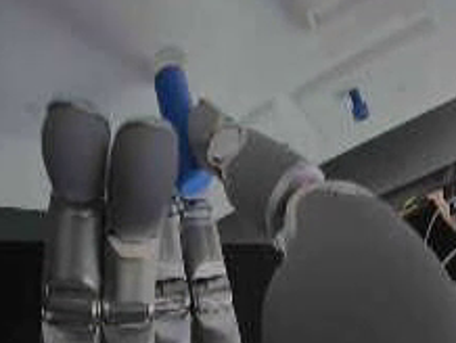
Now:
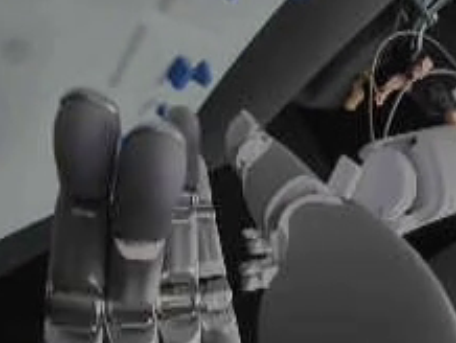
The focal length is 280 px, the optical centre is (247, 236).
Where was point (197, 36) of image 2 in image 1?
[305, 132]
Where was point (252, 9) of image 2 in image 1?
[357, 132]
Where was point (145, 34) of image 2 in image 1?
[271, 111]
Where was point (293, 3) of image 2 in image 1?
[389, 137]
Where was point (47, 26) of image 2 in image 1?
[203, 54]
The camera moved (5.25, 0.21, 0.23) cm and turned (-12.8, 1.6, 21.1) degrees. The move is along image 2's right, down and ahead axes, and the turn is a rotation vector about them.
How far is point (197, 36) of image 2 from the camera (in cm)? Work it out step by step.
Match in image 1: (305, 132)
Lens distortion: too large to triangulate
Depth ≈ 22.6 cm
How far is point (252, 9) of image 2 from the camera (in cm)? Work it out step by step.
Match in image 1: (357, 132)
Lens distortion: too large to triangulate
Depth ≈ 24.6 cm
